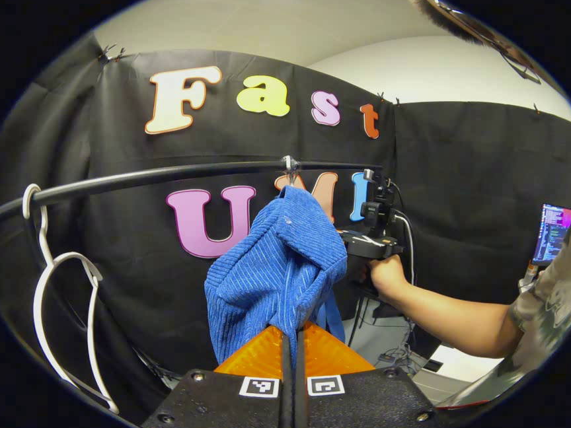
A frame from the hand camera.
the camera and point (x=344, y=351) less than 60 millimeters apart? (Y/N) N
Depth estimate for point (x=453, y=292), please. It's 934 millimeters away.
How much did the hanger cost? The photo can't tell me what it cost.
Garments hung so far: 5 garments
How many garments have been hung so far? 5 garments
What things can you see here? I can see a blue cloth, a white hanger, a dark rail, colorful letters, a black backdrop, a gripper, a person's arm and a lit screen.
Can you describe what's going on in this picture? A gripper with orange fingers holds a blue ribbed cloth near a rail in front of a black backdrop with colorful letters, while a person on the right holds another device.
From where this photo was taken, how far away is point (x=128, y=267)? I'd estimate 512 millimeters.
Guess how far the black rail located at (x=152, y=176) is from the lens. Roughly 184 millimeters.
